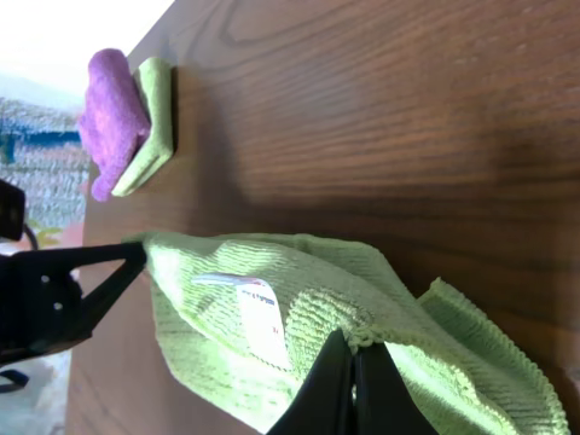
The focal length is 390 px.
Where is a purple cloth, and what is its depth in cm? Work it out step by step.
Location: (115, 126)
Edges: (98, 52), (123, 170)
Size in the image = √((123 − 98)² + (170 − 52)²) = 121 px
Real size ≈ 13.7 cm
Depth = focal length × real size / size in the image = 390 × 13.7 / 121 = 44.2 cm
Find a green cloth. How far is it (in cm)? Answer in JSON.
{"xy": [480, 390], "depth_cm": 13.4}
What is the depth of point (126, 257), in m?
0.289
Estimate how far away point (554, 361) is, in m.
0.136
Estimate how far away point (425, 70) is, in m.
0.188
